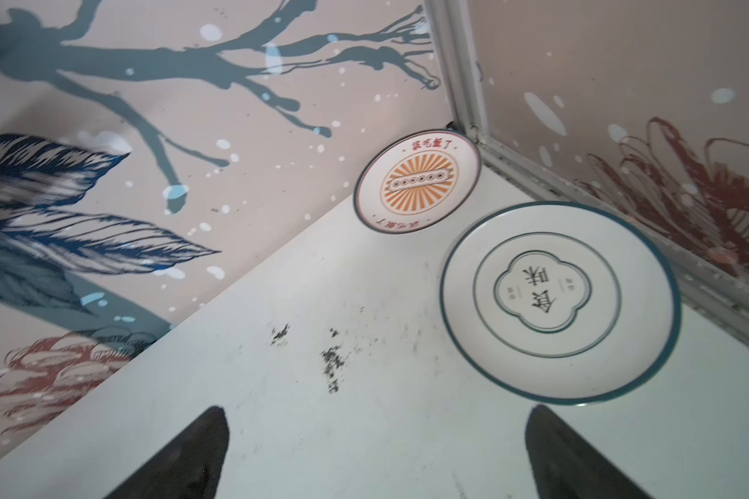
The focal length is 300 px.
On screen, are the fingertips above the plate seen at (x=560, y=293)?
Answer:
no
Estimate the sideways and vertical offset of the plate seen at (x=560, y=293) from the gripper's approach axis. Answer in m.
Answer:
0.166 right / 0.069 down
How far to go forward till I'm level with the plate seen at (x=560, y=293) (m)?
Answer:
0.161
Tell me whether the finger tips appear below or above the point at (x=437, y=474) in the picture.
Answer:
above
